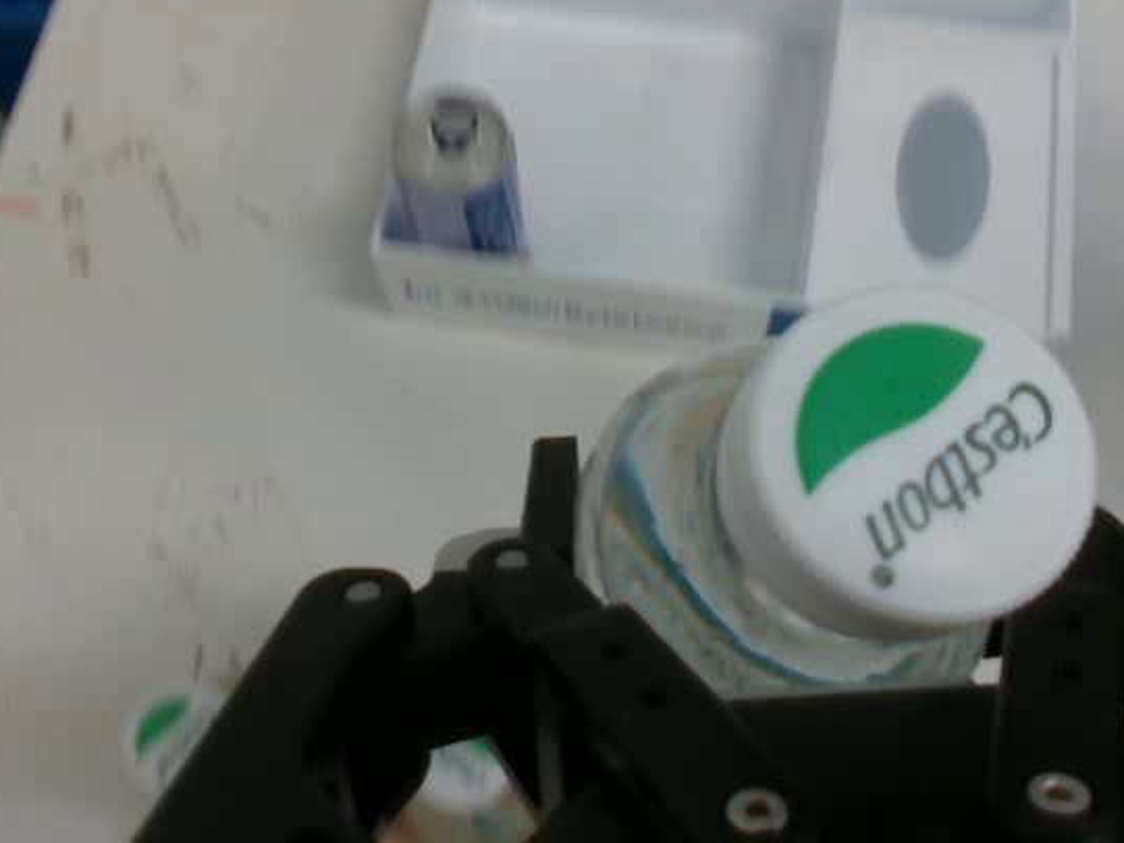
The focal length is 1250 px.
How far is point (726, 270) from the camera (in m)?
0.61
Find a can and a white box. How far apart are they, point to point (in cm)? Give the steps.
Can: at (453, 138), depth ≈ 50.0 cm
White box: at (711, 104), depth ≈ 65.1 cm
Offset across the image ≈ 13.0 cm
Depth offset = 65.1 − 50.0 = 15.1 cm
Distance = √(offset across the image² + depth offset²) = √(13.0² + 15.1²) = 19.9 cm
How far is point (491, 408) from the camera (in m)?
0.60
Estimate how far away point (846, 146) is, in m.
0.56
